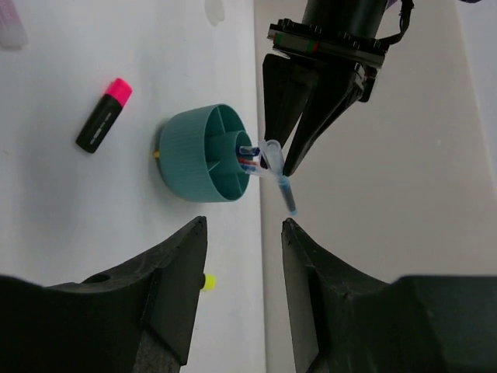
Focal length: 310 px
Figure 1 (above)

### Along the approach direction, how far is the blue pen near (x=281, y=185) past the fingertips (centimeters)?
Roughly 7.4cm.

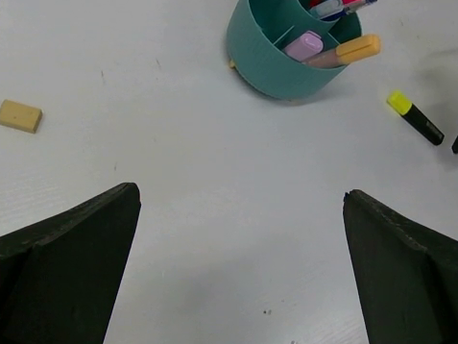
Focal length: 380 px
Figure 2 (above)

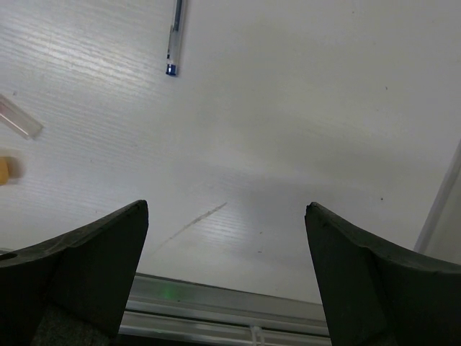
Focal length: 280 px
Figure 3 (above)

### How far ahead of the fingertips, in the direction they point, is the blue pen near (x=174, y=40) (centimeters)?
Roughly 14.3cm.

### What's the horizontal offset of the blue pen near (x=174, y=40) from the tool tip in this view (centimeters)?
Left: 4.5cm.

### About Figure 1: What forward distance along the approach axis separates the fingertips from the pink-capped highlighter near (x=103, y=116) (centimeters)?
Roughly 20.7cm.

